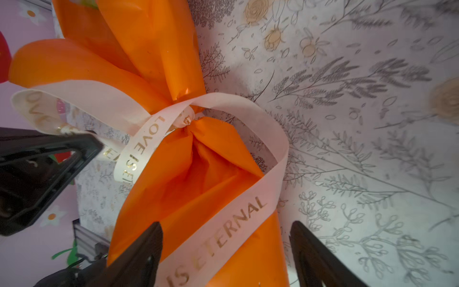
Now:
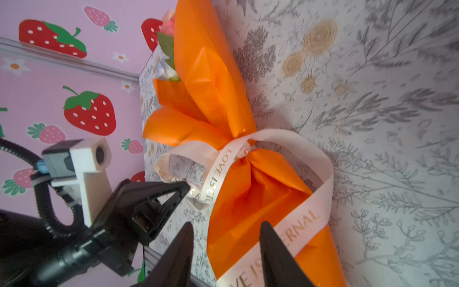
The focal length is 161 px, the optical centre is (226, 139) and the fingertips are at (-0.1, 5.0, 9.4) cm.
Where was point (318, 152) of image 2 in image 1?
[275, 127]
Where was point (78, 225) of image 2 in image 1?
out of view
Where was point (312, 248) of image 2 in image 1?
[255, 239]
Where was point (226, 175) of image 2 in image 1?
[154, 151]
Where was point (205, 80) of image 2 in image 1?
[134, 6]
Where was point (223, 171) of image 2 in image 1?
[149, 146]
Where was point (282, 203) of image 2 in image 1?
[227, 186]
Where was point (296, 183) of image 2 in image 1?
[245, 163]
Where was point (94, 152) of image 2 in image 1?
out of view
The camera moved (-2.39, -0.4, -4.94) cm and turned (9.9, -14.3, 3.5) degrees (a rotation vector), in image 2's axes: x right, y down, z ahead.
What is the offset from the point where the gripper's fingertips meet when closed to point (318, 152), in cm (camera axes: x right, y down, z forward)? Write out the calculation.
In image 1: (275, 127)
Lens distortion: small
Without the rotation = (275, 127) rotated by (-9.9, 14.3, -3.5) degrees = (324, 151)
Disparity in x = 324 − 318 = 6 px, too small to triangulate
Estimated depth ≈ 19.9 cm
Right of the camera = (x − centre x) × depth ÷ focal length = (318 − 226) × 19.9 ÷ 161 = 11.4 cm
Down from the camera = (y − centre y) × depth ÷ focal length = (152 − 139) × 19.9 ÷ 161 = 1.6 cm
Offset = (right, down, depth) − fingertips = (11.4, 1.6, 19.9) − (-0.1, 5.0, 9.4) = (11.5, -3.4, 10.5) cm
If I closed now, would that point be between the fingertips? no
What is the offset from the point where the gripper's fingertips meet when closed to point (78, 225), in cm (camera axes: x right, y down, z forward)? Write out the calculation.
In image 1: out of view, so can't triangulate
Estimated depth ≈ 18.9 cm
Right of the camera ≈ -17.5 cm
Down from the camera ≈ 9.5 cm
Offset = (right, down, depth) − fingertips = (-17.5, 9.5, 18.9) − (-0.1, 5.0, 9.4) = (-17.4, 4.5, 9.5) cm
If I closed now, would that point be between the fingertips? no
